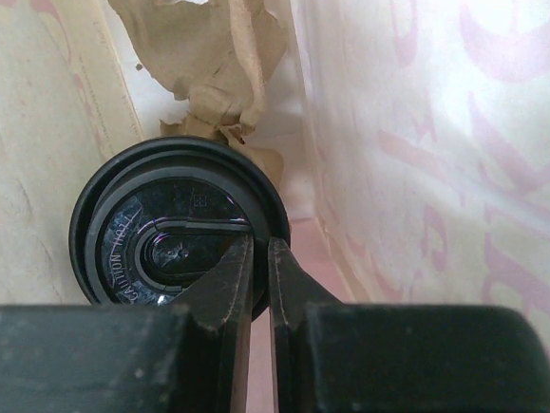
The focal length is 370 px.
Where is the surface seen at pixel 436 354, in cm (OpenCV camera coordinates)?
(1.4, 1.3, 3.2)

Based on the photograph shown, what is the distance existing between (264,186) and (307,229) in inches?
5.84

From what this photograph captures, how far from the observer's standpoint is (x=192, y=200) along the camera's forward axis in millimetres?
140

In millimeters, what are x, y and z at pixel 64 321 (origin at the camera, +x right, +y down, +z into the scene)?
(-19, 10, 33)

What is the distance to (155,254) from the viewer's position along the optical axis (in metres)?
0.142

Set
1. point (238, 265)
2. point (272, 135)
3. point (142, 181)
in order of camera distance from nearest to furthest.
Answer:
point (238, 265) → point (142, 181) → point (272, 135)

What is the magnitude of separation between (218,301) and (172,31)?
18.3 cm

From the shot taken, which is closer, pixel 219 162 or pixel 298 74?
pixel 219 162

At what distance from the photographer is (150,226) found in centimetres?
14.0

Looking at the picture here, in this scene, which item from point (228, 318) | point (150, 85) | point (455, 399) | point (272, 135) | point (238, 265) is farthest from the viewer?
point (272, 135)

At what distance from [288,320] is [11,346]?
4.5 cm

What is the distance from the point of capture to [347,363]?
0.108 feet

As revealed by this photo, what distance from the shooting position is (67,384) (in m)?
0.029

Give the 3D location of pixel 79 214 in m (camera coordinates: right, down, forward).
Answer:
(-0.077, 0.003, 0.143)

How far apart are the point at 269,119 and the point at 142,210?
14.5 centimetres

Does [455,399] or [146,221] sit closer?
[455,399]

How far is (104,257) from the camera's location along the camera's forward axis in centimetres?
14.2

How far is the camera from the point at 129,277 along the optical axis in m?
0.143

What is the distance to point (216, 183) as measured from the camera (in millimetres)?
138

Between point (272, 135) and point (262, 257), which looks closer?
point (262, 257)

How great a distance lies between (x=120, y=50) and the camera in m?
0.232
